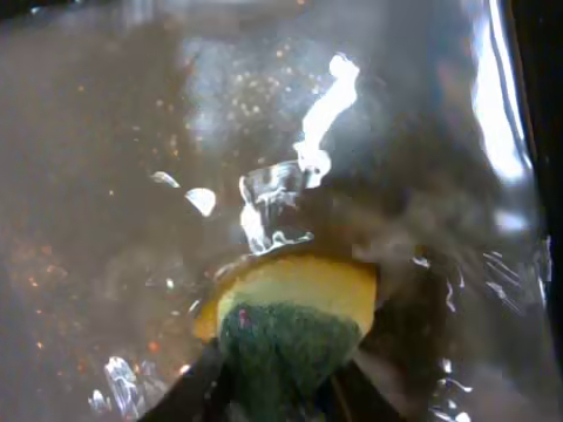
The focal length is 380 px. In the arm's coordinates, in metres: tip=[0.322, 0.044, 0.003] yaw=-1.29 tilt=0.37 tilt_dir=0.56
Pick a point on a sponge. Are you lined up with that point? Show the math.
Sponge: at (294, 307)
Where the gripper would land: (272, 349)
Offset right in the image ≈ 0.006 m
Offset up in the image ≈ 0.016 m
Image right, in the arm's axes = (cos(yaw), sin(yaw)) = (cos(-1.29), sin(-1.29)) = (0.277, -0.961)
Image up, in the arm's axes = (-sin(yaw), cos(yaw)) = (0.961, 0.277)
Move = offset right * image right + offset up * image up = 0.006 * (0.277, -0.961) + 0.016 * (0.961, 0.277) = (0.017, -0.001) m
Target = tip + move = (0.322, 0.044) + (0.017, -0.001) = (0.339, 0.043) m
Length of the move = sqrt(0.017^2 + (-0.001)^2) = 0.017 m
Lined up (within 0.02 m)? 0.017 < 0.02, so yes
